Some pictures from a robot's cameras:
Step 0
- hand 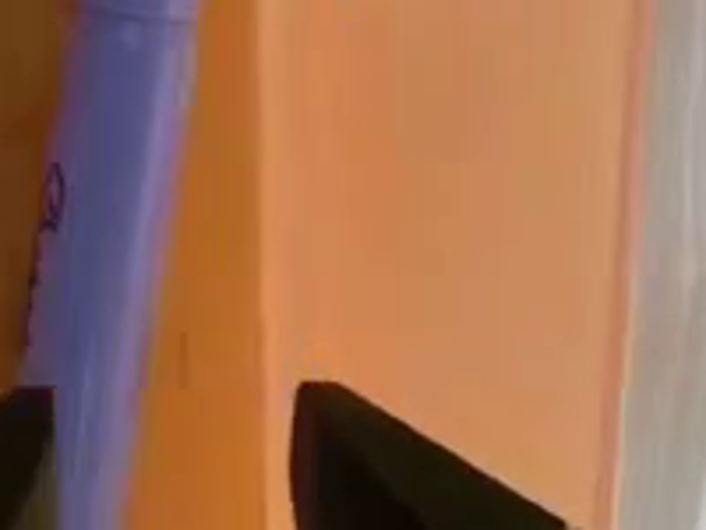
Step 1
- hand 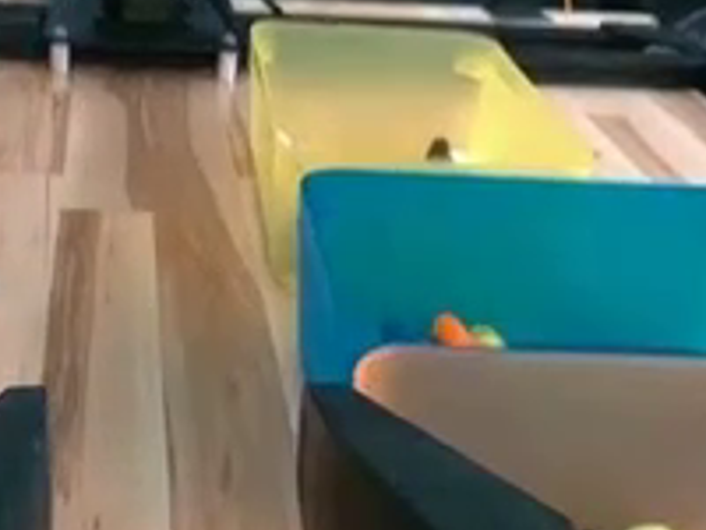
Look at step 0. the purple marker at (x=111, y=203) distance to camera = 13.9 cm.
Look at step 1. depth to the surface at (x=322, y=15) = 85.5 cm.
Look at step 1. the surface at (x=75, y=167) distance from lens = 57.9 cm.
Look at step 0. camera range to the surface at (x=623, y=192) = 19.9 cm.
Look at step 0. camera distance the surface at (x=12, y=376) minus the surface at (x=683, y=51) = -3.6 cm.
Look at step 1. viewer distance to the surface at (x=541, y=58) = 80.1 cm.
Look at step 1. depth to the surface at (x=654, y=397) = 34.7 cm.
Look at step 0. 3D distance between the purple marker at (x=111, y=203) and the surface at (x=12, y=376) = 3.8 cm.
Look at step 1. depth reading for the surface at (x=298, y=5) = 87.1 cm.
